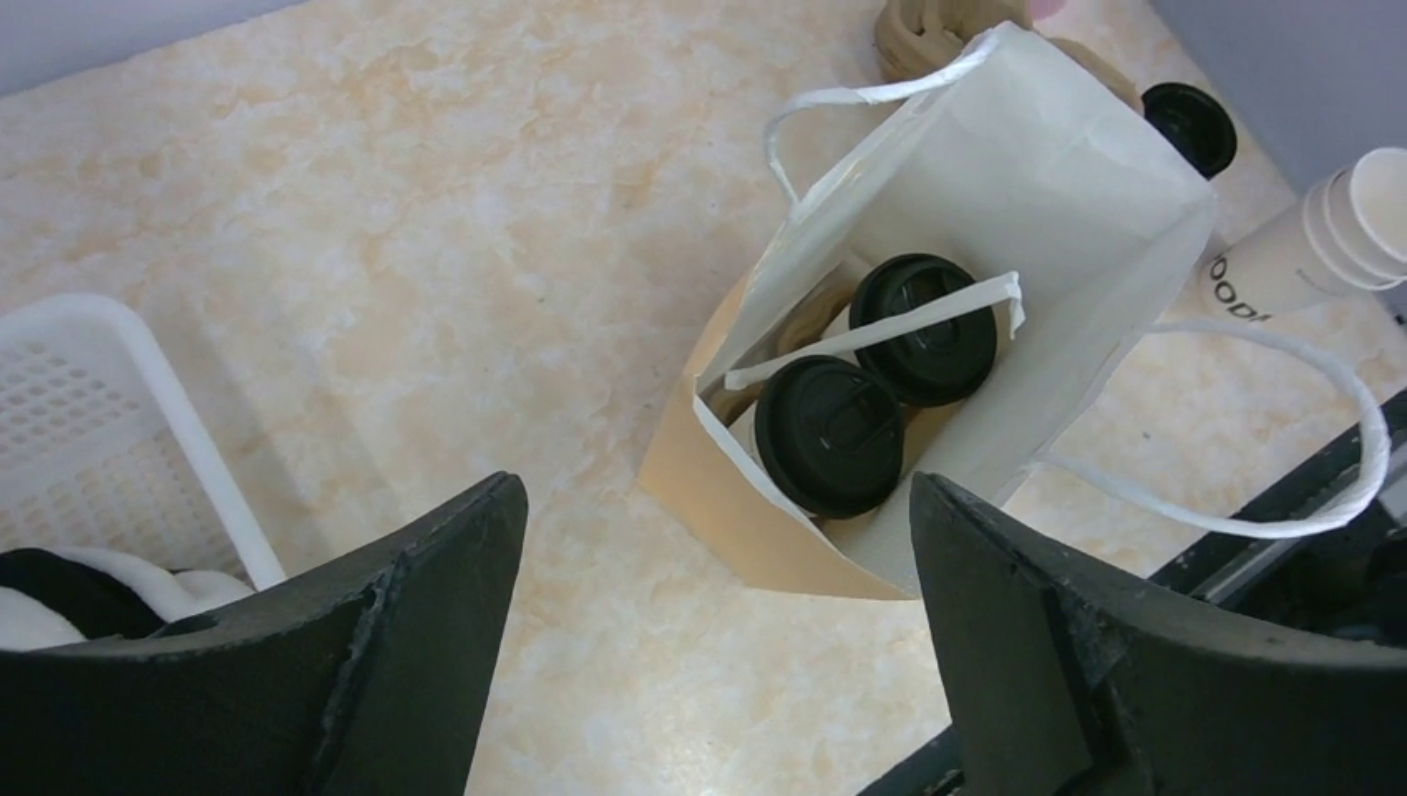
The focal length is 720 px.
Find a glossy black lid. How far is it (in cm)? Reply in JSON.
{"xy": [828, 430], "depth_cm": 36.7}
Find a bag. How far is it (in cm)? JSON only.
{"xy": [1012, 174], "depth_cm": 34.7}
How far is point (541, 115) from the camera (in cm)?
55.7
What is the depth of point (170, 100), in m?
0.52
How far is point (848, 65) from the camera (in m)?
0.61
